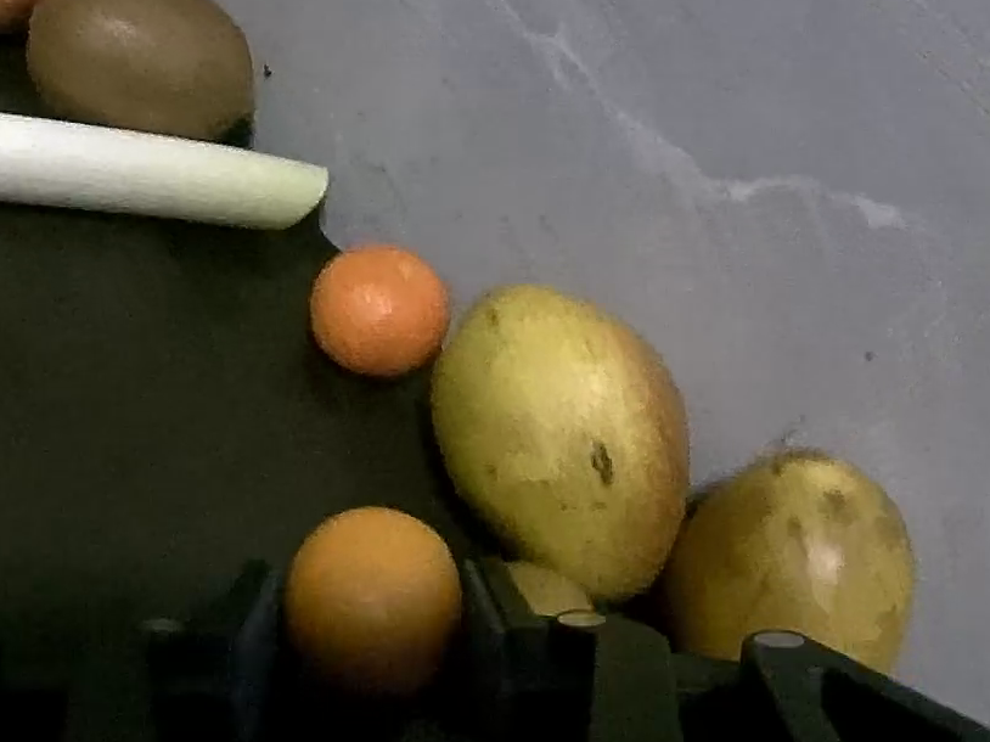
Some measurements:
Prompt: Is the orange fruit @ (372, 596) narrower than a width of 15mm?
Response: No.

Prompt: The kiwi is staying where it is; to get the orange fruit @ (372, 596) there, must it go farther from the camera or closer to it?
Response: farther

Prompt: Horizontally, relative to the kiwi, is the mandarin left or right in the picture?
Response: right

